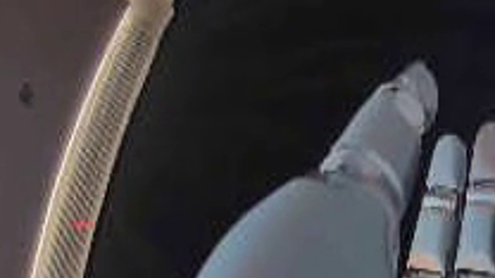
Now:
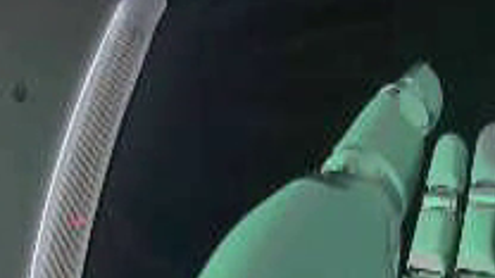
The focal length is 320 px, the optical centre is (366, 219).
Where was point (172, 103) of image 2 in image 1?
[178, 109]
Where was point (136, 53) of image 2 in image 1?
[142, 58]
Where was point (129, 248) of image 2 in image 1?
[132, 251]
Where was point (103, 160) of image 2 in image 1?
[107, 163]
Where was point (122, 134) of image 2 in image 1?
[127, 137]
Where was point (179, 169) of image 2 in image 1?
[184, 175]
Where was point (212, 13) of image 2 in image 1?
[219, 21]
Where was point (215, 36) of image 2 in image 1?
[221, 44]
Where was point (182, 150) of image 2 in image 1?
[186, 156]
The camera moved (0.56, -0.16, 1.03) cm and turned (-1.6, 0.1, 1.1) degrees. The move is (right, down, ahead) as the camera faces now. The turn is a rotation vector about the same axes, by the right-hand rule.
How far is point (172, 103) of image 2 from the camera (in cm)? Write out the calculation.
Same point in image 1: (178, 109)
Lens distortion: too large to triangulate
Depth by eye ≈ 99.6 cm
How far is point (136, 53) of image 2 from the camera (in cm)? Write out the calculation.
Same point in image 1: (142, 58)
Lens distortion: too large to triangulate
Depth by eye ≈ 121.4 cm
